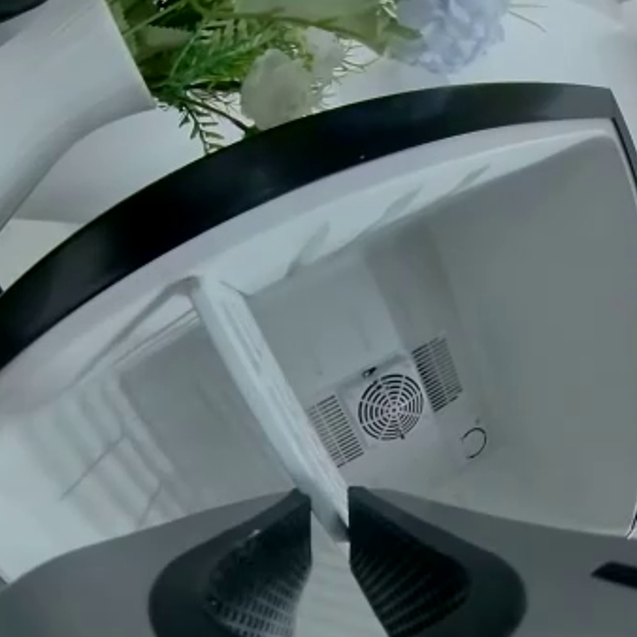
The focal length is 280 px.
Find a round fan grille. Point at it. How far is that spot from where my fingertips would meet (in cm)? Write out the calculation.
Where the fingertips would meet: at (344, 481), depth ≈ 11.0 cm
Round fan grille: at (385, 406), depth ≈ 31.6 cm
Ahead = object depth − fingertip depth = 31.6 − 11.0 = 20.6 cm
Right of the fingertips ≈ 6.1 cm
Down from the fingertips ≈ 1.0 cm
Distance = √(ahead² + right² + down²) = √(20.6² + 6.1² + 1.0²) = 21.5 cm
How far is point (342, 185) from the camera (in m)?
0.073
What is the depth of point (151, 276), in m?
0.067
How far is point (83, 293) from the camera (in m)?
0.063
